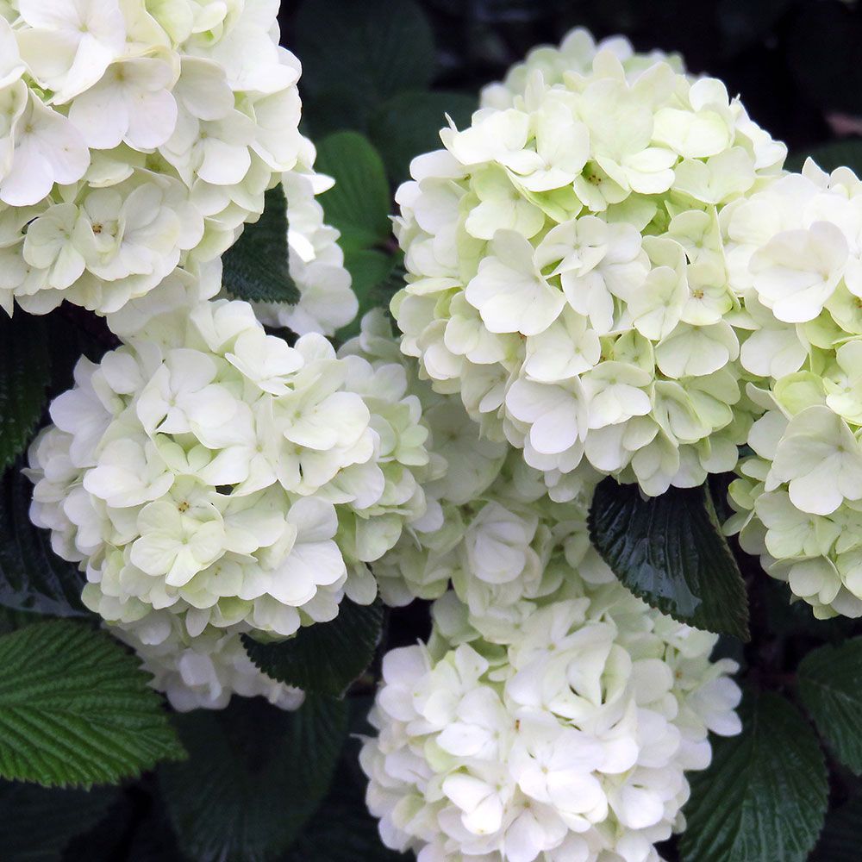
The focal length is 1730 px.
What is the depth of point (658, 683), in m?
0.34
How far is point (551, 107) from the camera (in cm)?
31.2
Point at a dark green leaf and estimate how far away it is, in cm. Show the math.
Pixel: (671, 554)
Opposite edges: (598, 487), (746, 625)
Span in the image = √((746 - 598)² + (625 - 487)²) = 202 px
Physical span ≈ 3.8 cm
Depth = focal length · physical span / span in the image = 1730 · 3.8 / 202 = 32.5 cm
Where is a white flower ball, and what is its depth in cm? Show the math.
Pixel: (589, 271)
Opposite edges: (565, 496), (578, 37)
Span in the image = √((578 - 565)² + (496 - 37)²) = 459 px
Physical span ≈ 8.1 cm
Depth = focal length · physical span / span in the image = 1730 · 8.1 / 459 = 30.5 cm
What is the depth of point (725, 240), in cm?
30.9
